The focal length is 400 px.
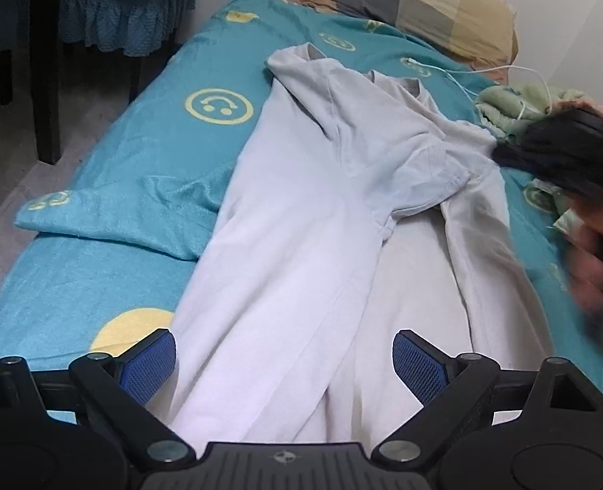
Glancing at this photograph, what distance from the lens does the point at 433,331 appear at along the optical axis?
27.5 cm

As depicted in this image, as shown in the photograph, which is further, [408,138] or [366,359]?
[408,138]

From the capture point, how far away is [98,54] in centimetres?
115.2

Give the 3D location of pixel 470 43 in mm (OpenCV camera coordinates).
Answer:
(474, -553, 923)

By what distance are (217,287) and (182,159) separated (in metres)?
0.16

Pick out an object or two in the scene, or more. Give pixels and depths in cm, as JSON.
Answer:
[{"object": "white T-shirt", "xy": [313, 242], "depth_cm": 27.5}, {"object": "teal bed sheet", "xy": [154, 136], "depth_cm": 35.4}, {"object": "dark table leg", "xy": [48, 30], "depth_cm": 56.5}]

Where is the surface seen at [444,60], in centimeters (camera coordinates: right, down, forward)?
(35.2, -44.5, 84.9)

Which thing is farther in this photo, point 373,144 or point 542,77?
point 542,77

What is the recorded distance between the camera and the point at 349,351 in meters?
0.23

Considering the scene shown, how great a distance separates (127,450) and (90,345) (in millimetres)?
164

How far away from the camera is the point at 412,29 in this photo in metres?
0.87

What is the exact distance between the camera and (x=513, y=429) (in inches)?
2.49

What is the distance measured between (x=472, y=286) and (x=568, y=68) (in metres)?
1.36

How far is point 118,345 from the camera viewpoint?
0.20 meters

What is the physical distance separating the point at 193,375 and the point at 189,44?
55.6 cm

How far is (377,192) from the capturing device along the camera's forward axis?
0.35 meters

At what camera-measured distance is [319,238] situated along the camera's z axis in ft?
0.92

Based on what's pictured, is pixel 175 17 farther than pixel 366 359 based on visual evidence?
Yes
